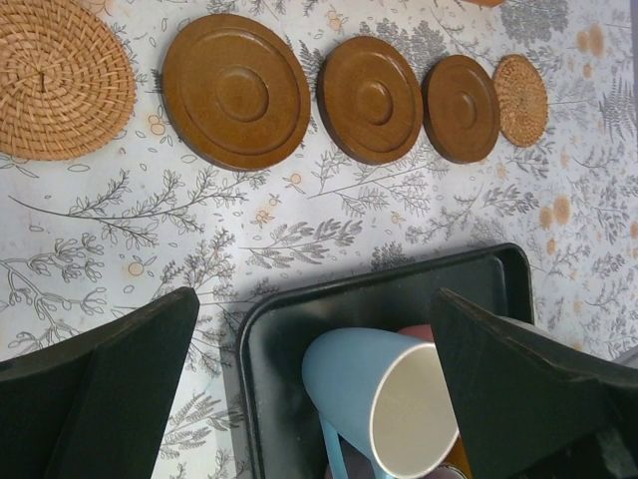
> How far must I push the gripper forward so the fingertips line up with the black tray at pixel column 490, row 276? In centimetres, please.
16.7 cm
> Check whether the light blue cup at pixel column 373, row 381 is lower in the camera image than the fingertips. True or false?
True
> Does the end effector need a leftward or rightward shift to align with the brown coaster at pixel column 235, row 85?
Left
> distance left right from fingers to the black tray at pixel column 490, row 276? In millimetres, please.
194 mm to the right
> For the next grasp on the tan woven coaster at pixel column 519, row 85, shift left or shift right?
Right
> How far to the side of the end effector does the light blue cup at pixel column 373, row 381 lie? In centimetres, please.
3.4 cm to the right
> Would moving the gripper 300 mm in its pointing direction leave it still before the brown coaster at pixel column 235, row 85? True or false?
False
